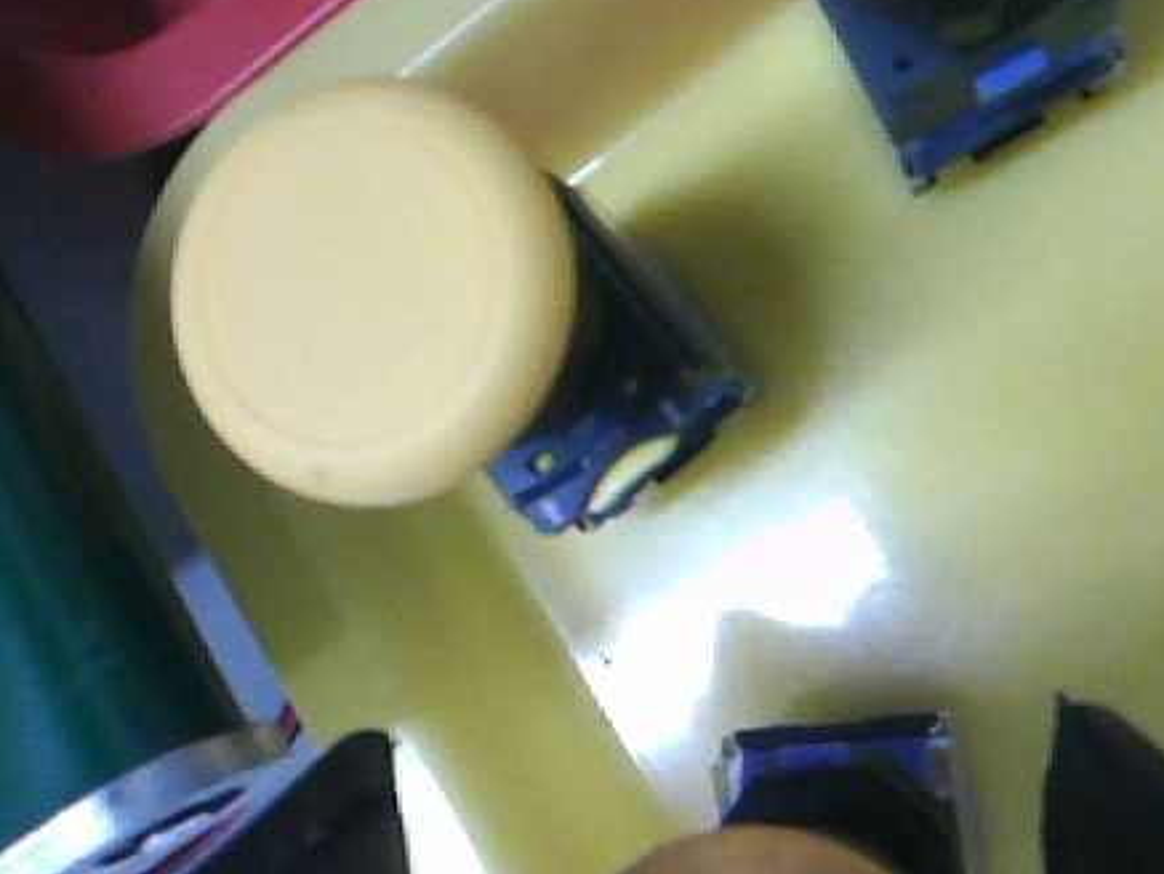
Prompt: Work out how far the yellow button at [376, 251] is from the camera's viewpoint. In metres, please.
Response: 0.116 meters

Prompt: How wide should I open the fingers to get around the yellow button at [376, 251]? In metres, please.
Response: 0.037 meters

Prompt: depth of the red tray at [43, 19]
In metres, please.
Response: 0.185 meters

